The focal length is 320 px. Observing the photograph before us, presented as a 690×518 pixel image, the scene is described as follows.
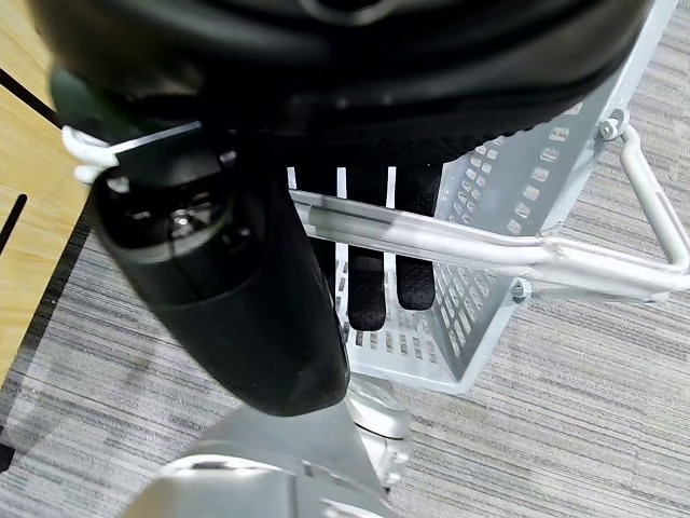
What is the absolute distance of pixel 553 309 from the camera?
643 mm

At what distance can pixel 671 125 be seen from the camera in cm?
71.8

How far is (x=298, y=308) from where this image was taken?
0.230 feet

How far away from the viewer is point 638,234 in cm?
67.2

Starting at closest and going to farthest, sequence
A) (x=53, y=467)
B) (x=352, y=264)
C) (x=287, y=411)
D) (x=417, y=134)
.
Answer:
(x=417, y=134), (x=287, y=411), (x=352, y=264), (x=53, y=467)

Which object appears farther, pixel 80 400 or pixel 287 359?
pixel 80 400

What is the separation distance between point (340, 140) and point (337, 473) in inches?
6.78

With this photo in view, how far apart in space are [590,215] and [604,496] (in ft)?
1.76

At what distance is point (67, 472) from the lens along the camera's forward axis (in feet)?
1.89

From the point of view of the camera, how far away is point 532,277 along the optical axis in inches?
4.93

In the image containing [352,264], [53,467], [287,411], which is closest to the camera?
[287,411]

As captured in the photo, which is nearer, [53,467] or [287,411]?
[287,411]

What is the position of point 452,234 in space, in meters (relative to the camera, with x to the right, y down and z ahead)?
(0.035, -0.011, 0.105)

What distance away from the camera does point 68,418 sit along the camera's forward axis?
1.950ft

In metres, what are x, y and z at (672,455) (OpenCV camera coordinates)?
(0.613, 0.351, 0.590)

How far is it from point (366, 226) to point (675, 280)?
12.0 centimetres

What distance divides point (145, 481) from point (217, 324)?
713 millimetres

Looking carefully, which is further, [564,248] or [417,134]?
[564,248]

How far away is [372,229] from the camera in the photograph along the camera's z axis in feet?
0.33

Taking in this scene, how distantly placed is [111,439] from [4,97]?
1.844ft

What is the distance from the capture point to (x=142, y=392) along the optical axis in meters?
0.60

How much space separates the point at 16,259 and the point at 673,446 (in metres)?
1.17

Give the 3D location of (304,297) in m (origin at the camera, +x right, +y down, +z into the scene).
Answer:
(-0.009, 0.006, 0.071)
